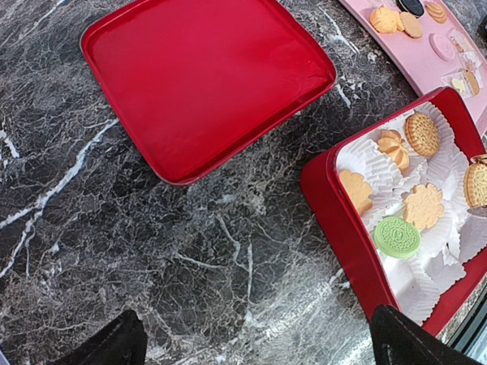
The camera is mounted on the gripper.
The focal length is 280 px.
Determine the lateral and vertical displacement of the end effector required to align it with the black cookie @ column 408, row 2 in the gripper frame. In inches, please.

Right by 8.3in, up by 7.6in

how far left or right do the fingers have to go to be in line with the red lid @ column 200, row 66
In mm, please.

Left by 49mm

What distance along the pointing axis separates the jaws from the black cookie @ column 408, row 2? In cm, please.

30.2cm

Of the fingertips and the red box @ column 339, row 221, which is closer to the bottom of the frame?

The fingertips

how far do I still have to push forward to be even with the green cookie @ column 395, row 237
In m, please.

0.117m

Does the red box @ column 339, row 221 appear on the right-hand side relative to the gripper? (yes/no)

Yes

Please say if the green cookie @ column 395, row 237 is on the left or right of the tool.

Right

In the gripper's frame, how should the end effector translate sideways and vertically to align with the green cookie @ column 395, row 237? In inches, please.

Right by 4.8in, down by 1.9in

